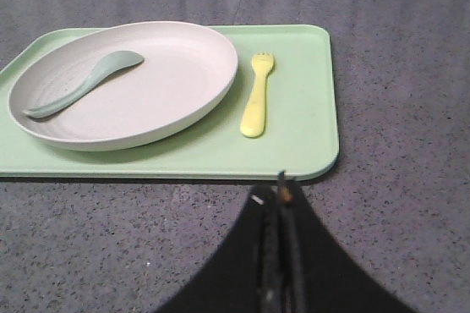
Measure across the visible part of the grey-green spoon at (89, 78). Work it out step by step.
True size ~ 13.5 cm
Edges: (28, 116), (134, 52)
Size in the image = sqrt((134 - 28)**2 + (116 - 52)**2) = 124 px
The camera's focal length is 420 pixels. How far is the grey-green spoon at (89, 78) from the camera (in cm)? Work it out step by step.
Distance from the camera = focal length * true size / size in the image = 420 * 13.5 / 124 = 45.7 cm
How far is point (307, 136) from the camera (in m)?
0.373
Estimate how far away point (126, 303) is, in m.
0.260
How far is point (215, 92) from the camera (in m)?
0.428
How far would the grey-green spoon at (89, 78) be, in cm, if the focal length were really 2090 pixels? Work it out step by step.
Distance from the camera = focal length * true size / size in the image = 2090 * 13.5 / 124 = 227.5 cm
